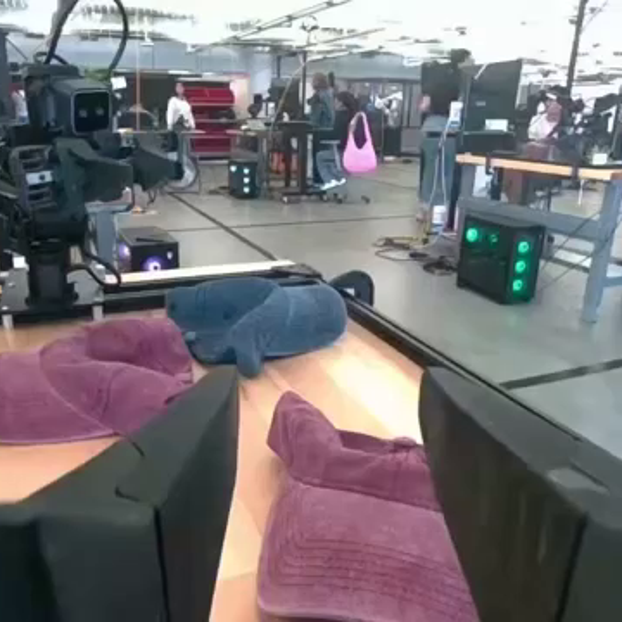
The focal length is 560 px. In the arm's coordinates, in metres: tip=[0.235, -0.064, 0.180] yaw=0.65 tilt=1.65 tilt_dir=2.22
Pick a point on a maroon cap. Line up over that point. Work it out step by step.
Maroon cap: pixel (356, 520)
Going straight down, the gripper lands: below the image
Error right in the image ≈ 0.033 m
Error up in the image ≈ 0.156 m
Image right, in the arm's axes = (cos(yaw), sin(yaw)) = (cos(0.65), sin(0.65)) = (0.796, 0.605)
Image up, in the arm's axes = (-sin(yaw), cos(yaw)) = (-0.605, 0.796)
Move = error right × image right + error up × image up = 0.033 × (0.796, 0.605) + 0.156 × (-0.605, 0.796) = (-0.068, 0.144) m
Target = tip + move = (0.235, -0.064) + (-0.068, 0.144) = (0.167, 0.080) m
Distance to move = √((-0.068)² + 0.144²) = 0.159 m
Lined up before moving (within 0.02 m)? 0.159 ≥ 0.02, so no
